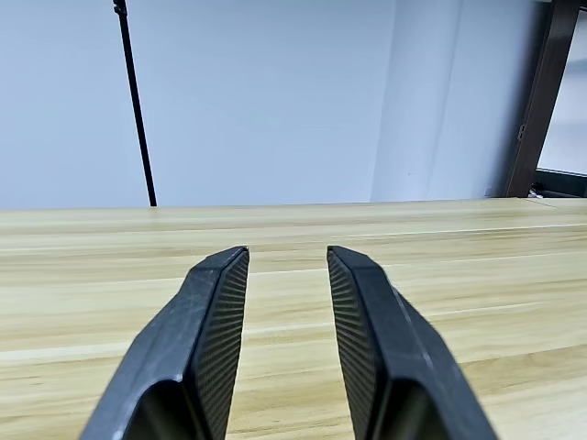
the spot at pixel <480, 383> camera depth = 23.6 cm
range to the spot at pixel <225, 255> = 8.5 cm
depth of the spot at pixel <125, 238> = 53.4 cm
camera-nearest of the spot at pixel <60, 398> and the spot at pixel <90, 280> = the spot at pixel <60, 398>
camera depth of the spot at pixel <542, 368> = 25.0 cm
